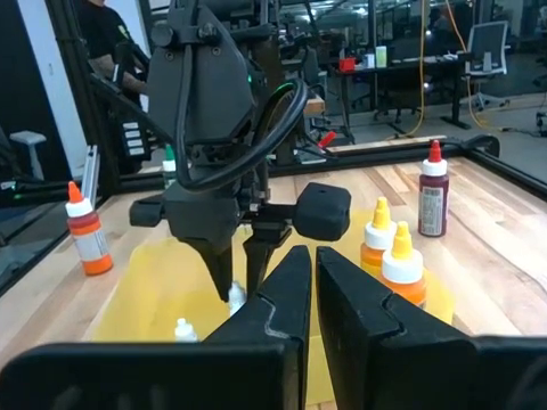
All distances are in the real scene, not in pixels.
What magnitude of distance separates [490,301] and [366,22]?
12.754ft

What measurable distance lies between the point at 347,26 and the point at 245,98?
3.938m

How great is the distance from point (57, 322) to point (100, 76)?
486mm

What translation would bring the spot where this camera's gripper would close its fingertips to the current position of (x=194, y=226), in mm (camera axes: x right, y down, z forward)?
(-67, -4, 146)

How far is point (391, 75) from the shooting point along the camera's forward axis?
13.519ft

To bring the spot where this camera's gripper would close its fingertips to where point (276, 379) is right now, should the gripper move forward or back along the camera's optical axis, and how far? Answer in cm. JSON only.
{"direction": "back", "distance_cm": 7.5}

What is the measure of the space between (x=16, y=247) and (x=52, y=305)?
2.473 metres

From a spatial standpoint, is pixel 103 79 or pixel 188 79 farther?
pixel 103 79

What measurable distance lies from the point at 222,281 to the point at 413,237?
10.36 inches

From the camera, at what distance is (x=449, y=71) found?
4.164 meters

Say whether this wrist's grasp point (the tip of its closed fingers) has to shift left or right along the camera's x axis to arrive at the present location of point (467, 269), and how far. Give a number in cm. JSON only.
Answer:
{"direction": "right", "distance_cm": 19.6}

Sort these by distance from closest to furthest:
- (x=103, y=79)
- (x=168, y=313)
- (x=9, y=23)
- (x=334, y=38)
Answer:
(x=168, y=313), (x=103, y=79), (x=9, y=23), (x=334, y=38)

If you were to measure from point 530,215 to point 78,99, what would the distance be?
0.772 m

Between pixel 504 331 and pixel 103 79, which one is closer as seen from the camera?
pixel 504 331

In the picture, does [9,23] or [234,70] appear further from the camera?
[9,23]

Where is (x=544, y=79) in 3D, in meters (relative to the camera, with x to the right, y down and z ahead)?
(3.255, -1.515, 4.330)

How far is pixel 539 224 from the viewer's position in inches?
18.13

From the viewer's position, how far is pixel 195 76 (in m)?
0.216

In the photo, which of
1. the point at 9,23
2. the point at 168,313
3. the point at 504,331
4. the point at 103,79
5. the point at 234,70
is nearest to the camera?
the point at 234,70

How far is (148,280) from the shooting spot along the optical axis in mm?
386

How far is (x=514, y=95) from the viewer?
173.68 inches

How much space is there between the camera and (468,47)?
159.78 inches

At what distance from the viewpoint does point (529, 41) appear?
418.4 cm

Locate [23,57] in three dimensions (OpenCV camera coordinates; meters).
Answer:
(-1.935, -1.142, 2.894)

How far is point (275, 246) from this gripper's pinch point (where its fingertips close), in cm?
19.7

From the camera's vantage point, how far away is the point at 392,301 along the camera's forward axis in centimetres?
7.1

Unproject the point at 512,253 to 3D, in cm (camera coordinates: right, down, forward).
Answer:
(27.0, 5.5, 40.9)
